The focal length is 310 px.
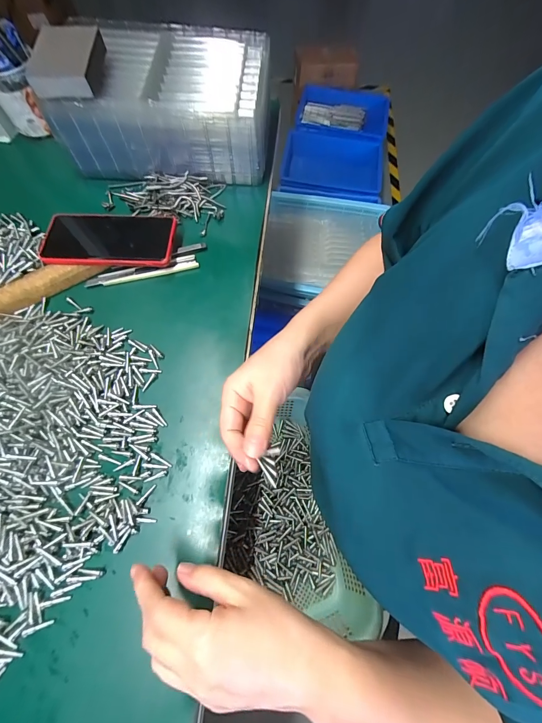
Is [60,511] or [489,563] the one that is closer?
[489,563]

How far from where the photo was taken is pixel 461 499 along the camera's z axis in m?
0.164

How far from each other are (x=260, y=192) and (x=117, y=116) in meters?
0.199

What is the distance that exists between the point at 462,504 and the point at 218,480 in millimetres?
220

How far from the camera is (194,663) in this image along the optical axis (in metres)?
0.189

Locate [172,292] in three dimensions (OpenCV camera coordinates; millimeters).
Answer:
(-128, -89, 406)

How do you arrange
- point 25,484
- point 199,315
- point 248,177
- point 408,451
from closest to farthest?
point 408,451
point 25,484
point 199,315
point 248,177

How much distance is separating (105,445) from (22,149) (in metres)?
0.495

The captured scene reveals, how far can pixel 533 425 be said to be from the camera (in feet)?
0.478

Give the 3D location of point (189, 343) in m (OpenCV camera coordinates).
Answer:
(-0.097, -0.021, 0.374)

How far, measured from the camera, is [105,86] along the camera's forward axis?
0.381m

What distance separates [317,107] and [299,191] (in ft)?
1.788

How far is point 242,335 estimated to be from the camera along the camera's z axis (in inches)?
14.65

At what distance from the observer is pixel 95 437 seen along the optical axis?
32.8 cm

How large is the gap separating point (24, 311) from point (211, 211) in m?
0.270

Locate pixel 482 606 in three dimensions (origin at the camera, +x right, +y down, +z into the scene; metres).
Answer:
(0.104, 0.120, 0.154)

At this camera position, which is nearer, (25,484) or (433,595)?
(433,595)

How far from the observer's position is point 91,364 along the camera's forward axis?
34.9cm

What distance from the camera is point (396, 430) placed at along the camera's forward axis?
0.188 meters

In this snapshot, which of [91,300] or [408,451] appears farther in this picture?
[91,300]

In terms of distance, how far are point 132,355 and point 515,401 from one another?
1.146 feet

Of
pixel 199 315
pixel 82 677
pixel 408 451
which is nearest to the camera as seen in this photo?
pixel 408 451

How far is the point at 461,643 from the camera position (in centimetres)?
16.3
